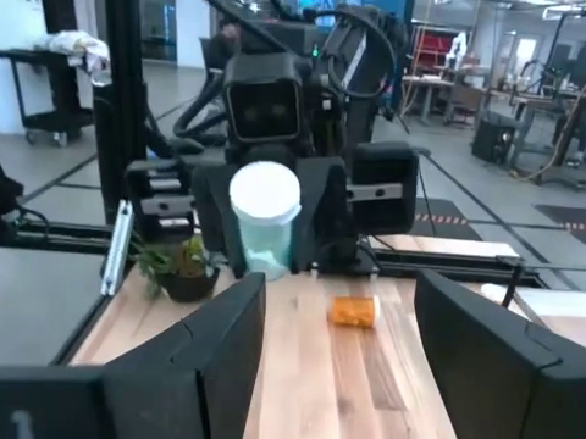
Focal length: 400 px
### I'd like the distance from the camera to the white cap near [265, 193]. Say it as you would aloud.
Fifteen centimetres.

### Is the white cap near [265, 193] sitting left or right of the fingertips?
Left.

